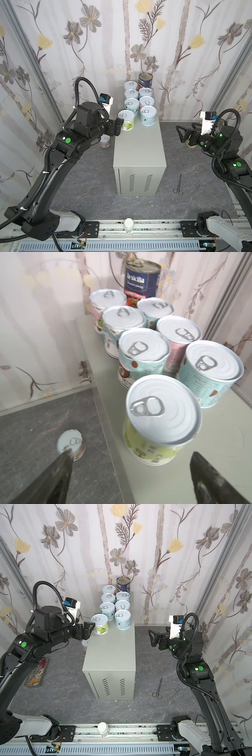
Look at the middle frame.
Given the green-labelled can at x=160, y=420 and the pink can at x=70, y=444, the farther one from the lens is the pink can.
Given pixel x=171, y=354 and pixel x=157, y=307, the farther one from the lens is pixel x=157, y=307.
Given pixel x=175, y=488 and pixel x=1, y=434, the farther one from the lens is pixel x=1, y=434.
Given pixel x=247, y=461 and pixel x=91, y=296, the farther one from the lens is pixel x=91, y=296.
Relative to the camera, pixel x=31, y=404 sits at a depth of 0.598 m.
